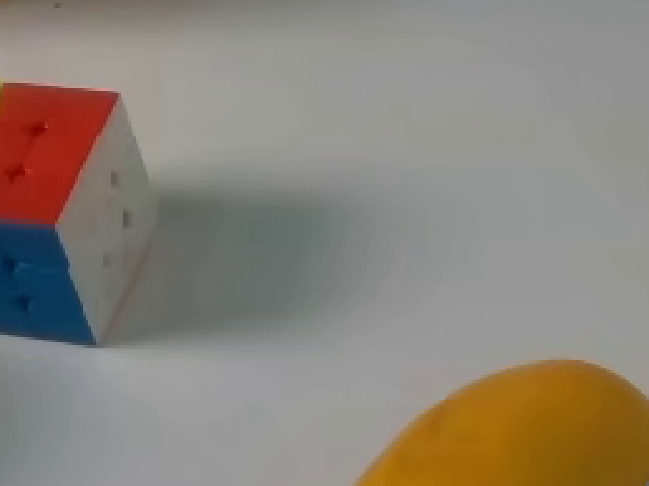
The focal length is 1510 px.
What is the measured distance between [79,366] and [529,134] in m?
0.154

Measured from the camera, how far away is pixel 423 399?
416mm

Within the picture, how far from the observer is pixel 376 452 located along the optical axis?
0.407 metres

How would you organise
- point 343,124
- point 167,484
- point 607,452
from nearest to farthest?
1. point 607,452
2. point 167,484
3. point 343,124

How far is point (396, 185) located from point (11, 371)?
125 mm

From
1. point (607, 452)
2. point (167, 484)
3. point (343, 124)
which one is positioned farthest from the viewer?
point (343, 124)

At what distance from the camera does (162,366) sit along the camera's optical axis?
436 mm

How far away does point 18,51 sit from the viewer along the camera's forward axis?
53.4 cm

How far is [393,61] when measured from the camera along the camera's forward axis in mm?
506

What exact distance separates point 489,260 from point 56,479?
0.444 feet

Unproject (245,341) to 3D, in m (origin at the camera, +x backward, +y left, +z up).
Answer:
(-0.438, 0.022, -0.028)

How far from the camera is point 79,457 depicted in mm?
422

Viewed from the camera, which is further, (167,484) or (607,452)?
(167,484)

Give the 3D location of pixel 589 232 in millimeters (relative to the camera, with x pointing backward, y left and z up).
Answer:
(-447, -79, 3)

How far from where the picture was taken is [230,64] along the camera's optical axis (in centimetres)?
51.6

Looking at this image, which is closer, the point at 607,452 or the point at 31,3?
the point at 607,452

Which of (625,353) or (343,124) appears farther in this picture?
(343,124)

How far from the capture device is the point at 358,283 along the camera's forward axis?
44.6 cm

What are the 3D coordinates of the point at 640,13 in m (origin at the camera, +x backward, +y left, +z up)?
(-0.506, -0.107, 0.078)

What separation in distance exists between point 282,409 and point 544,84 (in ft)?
0.478

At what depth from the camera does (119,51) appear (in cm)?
52.7

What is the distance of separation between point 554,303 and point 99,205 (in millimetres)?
130

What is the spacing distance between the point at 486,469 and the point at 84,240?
0.139 m
